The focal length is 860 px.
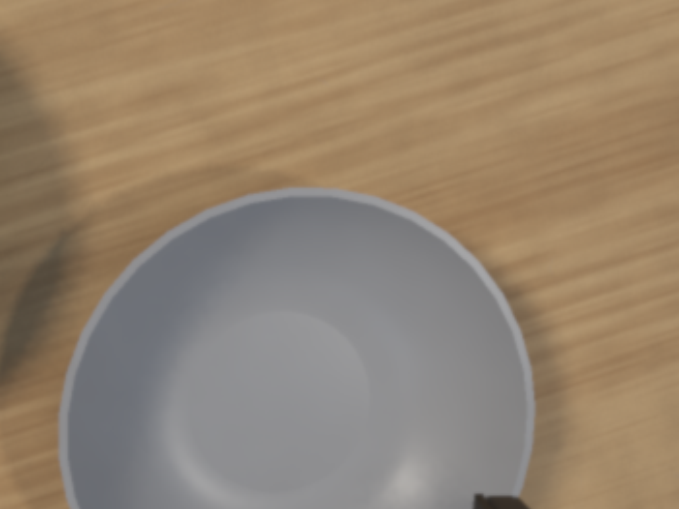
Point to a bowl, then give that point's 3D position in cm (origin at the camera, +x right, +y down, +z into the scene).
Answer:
[295,422], at (-1.9, 6.9, 35.3)

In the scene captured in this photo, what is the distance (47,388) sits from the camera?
326 mm

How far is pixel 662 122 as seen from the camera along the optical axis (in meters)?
0.391

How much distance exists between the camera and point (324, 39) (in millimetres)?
345

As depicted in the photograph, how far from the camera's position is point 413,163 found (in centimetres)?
36.1

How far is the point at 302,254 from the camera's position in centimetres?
33.7

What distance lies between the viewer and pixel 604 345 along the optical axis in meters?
0.394

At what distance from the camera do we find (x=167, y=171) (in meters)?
0.332

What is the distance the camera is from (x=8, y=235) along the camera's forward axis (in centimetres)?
31.6
